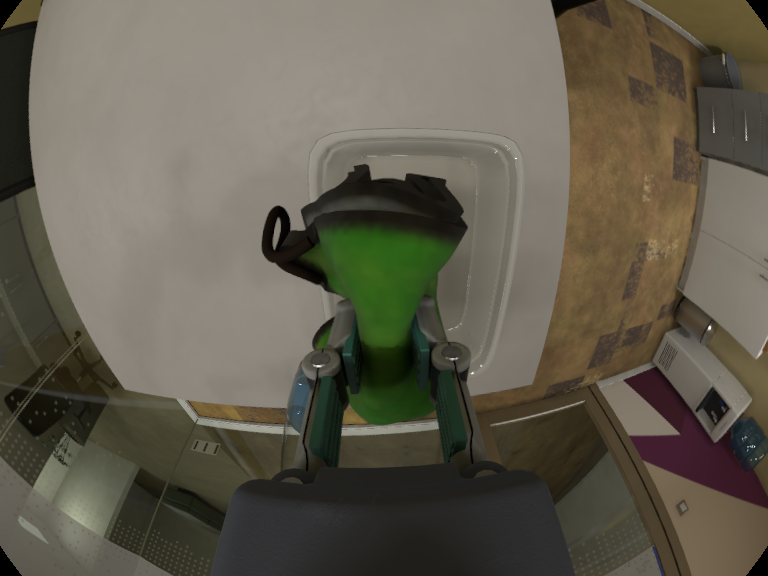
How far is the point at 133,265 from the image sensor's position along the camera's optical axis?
334 millimetres

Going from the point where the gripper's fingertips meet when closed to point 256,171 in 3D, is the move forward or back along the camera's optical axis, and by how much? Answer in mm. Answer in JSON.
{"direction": "forward", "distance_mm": 148}

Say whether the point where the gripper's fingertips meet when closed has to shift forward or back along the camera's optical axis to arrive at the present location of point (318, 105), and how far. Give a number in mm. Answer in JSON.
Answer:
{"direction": "forward", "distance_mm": 116}

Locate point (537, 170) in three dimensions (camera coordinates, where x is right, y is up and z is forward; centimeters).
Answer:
(18.5, 14.1, 28.0)

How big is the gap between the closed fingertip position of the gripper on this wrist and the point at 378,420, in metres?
0.049

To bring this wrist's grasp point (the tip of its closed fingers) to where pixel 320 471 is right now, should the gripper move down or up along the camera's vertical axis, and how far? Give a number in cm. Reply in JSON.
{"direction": "down", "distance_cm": 2.0}

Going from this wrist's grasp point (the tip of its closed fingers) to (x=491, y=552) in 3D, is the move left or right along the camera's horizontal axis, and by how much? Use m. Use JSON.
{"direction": "right", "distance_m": 0.017}

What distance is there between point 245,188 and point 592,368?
2.129 metres

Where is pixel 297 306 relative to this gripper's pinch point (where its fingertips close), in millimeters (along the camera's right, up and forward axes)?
(-119, -3, 233)

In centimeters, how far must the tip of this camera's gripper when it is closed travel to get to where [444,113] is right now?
25.0

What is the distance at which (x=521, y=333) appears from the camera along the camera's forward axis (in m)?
0.393

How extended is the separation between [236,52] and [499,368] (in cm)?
58.9

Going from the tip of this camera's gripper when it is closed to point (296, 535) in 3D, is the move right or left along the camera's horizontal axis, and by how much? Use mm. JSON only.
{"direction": "left", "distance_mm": 17}

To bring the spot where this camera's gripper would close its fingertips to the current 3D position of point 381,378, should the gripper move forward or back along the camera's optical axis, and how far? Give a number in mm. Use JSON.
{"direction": "back", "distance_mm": 19}

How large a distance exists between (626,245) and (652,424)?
1.281 m

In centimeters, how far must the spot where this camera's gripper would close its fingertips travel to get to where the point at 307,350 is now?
30.3

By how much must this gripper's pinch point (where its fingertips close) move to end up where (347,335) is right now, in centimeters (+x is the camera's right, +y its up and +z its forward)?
(-1.6, 0.2, -2.1)

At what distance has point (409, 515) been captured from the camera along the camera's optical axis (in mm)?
39

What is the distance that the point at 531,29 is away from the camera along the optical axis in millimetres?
193

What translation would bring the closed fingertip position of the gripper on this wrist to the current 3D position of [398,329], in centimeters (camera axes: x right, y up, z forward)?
(0.4, 0.6, -2.8)
